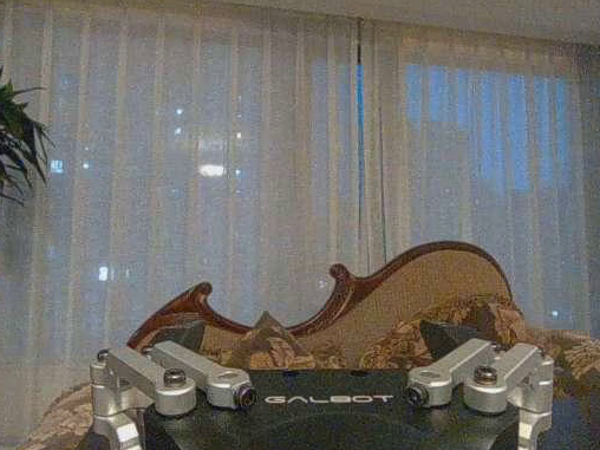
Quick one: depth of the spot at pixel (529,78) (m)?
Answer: 3.01 metres.
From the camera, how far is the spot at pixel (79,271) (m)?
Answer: 2.36 metres.
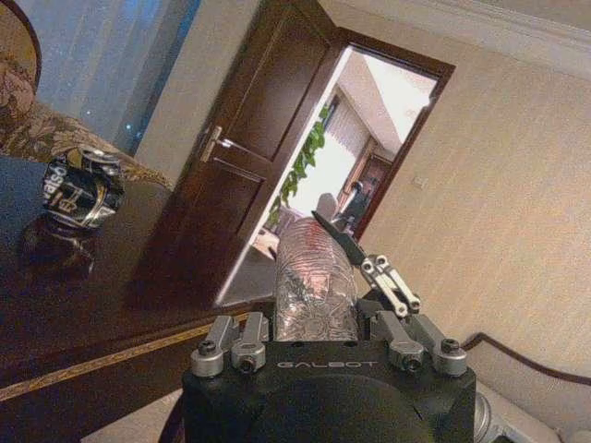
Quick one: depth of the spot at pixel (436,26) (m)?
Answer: 2.49 metres.
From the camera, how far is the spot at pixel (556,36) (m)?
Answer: 2.19 metres.
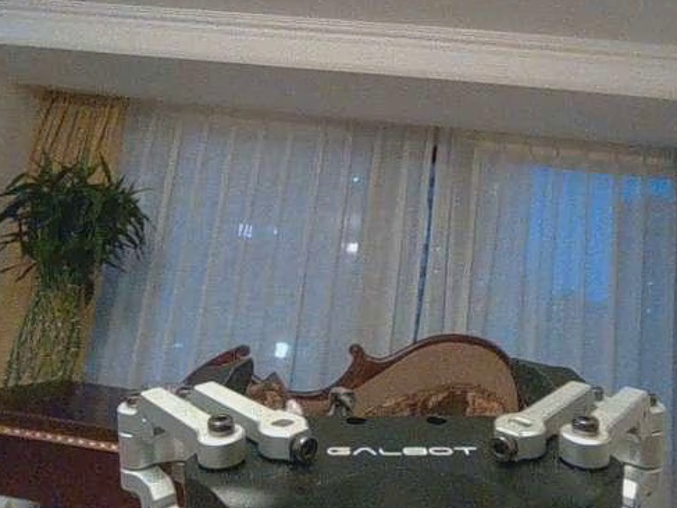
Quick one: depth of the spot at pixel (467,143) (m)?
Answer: 3.48 metres.
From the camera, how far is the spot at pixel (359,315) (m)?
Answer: 3.37 metres.
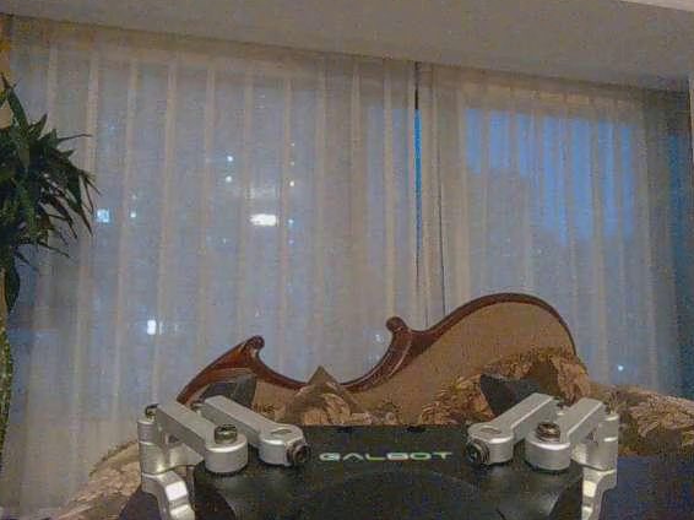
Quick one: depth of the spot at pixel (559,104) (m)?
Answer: 2.99 metres.
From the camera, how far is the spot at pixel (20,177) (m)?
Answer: 1.60 metres.
